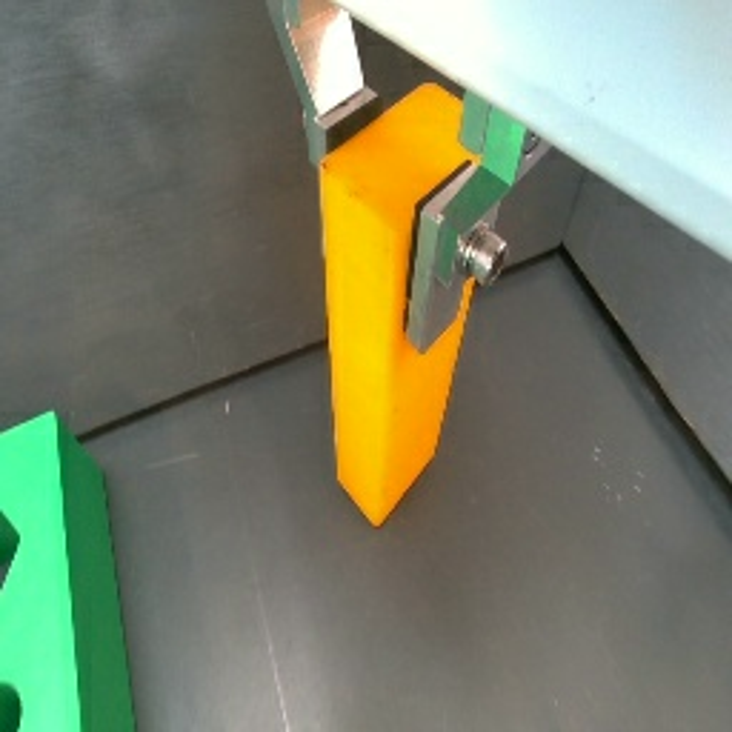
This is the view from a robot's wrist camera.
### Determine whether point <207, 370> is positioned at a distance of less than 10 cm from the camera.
no

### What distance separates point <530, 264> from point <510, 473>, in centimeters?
12.9 cm

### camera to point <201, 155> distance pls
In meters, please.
0.246 m

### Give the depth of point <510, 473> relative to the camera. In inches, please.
9.9 in

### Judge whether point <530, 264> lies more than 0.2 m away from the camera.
yes

